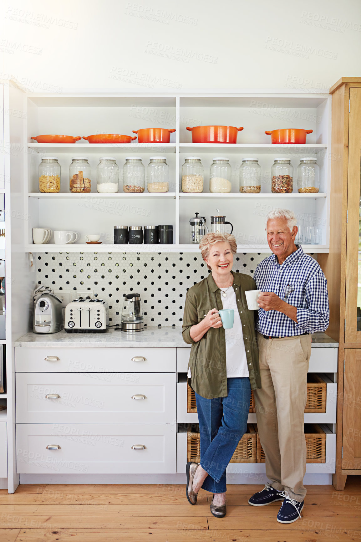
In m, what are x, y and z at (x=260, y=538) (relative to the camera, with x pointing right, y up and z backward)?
(0.40, -1.32, -2.15)

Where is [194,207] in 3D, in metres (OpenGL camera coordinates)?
(0.10, 0.44, -3.00)

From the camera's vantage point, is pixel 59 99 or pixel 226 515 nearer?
pixel 226 515

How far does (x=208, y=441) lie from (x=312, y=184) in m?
1.69

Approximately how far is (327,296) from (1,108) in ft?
6.88

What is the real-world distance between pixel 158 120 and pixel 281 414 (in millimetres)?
2019

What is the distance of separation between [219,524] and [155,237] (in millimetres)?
1669

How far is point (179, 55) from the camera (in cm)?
298

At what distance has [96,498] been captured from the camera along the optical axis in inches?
98.0

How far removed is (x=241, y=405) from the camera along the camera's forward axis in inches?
87.3

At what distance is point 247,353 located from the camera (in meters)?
2.23

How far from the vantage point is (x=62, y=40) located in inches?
118

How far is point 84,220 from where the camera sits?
9.91ft

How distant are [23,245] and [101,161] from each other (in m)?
0.73

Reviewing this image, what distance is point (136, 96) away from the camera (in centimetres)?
270

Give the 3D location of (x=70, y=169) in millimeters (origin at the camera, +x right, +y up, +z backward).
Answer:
(-712, 662, -2822)

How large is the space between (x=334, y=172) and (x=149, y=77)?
1.40 m

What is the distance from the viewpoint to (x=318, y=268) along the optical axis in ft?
7.38

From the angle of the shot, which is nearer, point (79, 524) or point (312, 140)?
point (79, 524)

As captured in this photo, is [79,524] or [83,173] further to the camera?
[83,173]

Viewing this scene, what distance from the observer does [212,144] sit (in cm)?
270
